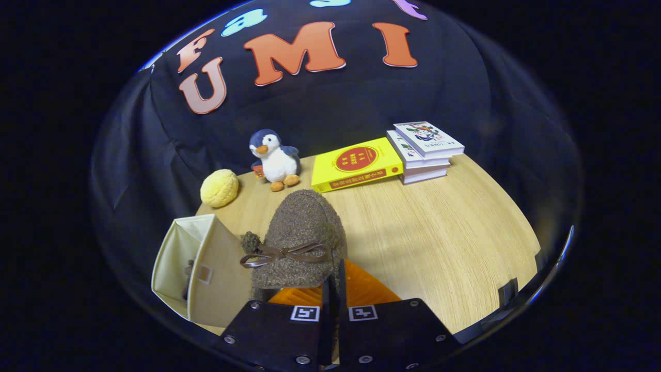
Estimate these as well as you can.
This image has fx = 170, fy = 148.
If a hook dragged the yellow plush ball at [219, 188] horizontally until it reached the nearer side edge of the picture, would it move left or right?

Left.

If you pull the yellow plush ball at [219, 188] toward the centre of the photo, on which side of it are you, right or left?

Right.

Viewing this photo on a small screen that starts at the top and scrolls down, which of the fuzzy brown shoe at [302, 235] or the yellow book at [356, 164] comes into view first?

The yellow book.

